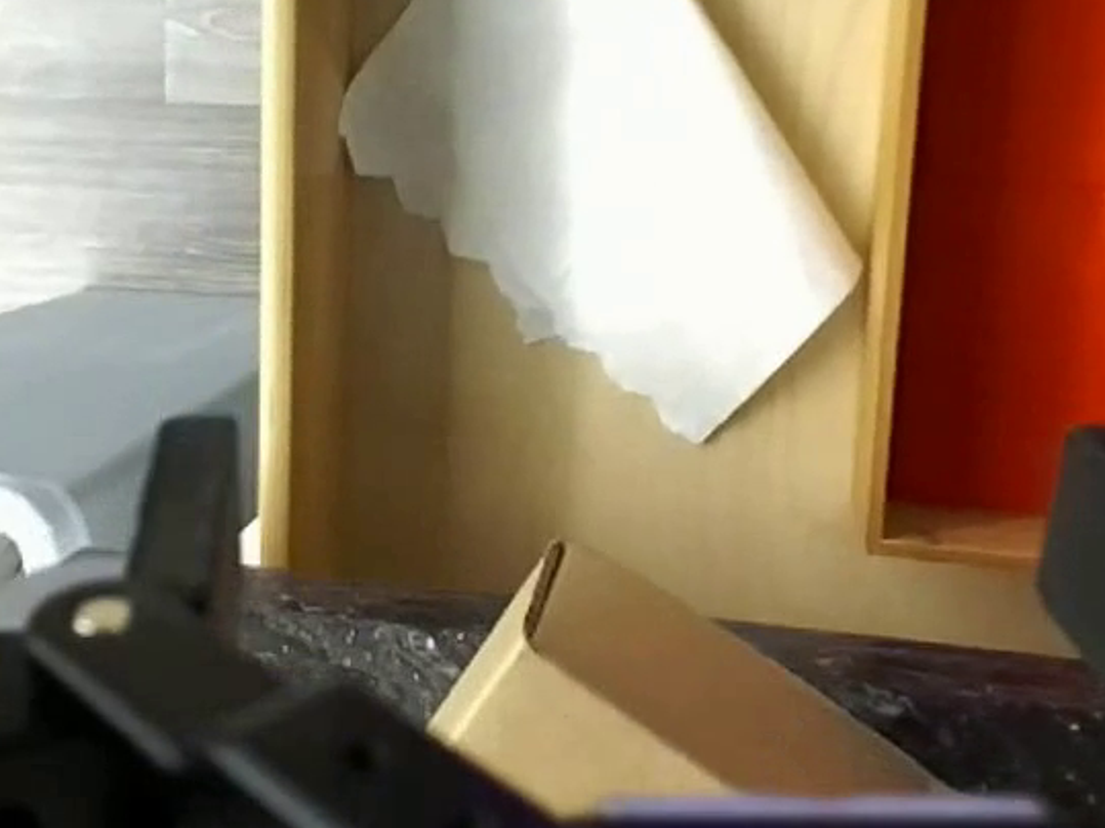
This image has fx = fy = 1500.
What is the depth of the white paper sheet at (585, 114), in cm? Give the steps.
True size: about 13.1 cm
Endpoints: (447, 238), (702, 11)
Apparent size = sqrt((702 - 447)^2 + (238 - 11)^2) = 341 px
Distance = focal length * true size / apparent size = 1500 * 13.1 / 341 = 57.6 cm
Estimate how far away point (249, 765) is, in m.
0.090
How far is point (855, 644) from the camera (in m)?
0.463
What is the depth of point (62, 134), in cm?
145.4
